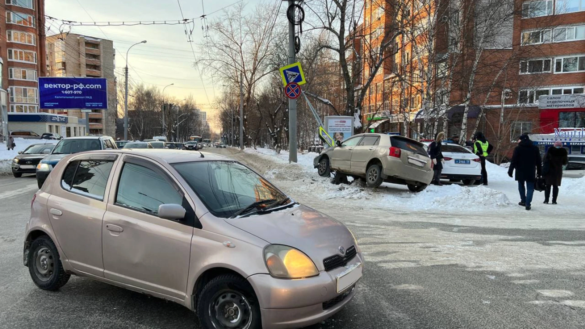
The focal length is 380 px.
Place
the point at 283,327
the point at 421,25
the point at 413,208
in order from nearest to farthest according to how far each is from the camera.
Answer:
the point at 283,327 < the point at 413,208 < the point at 421,25

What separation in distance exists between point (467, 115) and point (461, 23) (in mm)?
6097

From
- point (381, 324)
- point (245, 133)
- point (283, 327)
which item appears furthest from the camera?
point (245, 133)

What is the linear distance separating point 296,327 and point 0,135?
156ft

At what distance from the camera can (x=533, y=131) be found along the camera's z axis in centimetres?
3378

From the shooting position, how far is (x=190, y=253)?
3.14m

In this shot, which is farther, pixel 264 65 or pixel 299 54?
pixel 264 65

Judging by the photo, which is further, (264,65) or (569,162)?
(264,65)

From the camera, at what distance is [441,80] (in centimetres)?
2327

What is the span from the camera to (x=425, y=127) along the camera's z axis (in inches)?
806

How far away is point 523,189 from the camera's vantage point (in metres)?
9.98

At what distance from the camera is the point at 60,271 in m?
4.07

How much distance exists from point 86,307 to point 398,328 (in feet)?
9.84

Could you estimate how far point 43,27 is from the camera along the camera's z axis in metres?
24.2

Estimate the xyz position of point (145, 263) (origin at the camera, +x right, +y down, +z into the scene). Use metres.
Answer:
(-1.30, 0.87, 3.38)

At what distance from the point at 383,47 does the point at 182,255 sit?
18209 millimetres

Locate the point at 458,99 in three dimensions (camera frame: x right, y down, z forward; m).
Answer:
(12.15, -4.77, 28.06)

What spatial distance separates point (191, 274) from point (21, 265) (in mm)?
3391

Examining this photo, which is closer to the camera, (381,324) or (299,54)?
(381,324)

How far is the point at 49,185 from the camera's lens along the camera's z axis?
4.32 m

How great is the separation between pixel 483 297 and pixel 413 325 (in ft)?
3.84

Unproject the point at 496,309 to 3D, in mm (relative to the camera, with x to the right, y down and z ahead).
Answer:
(2027, 1442, 3801)

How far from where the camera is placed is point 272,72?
38281 millimetres
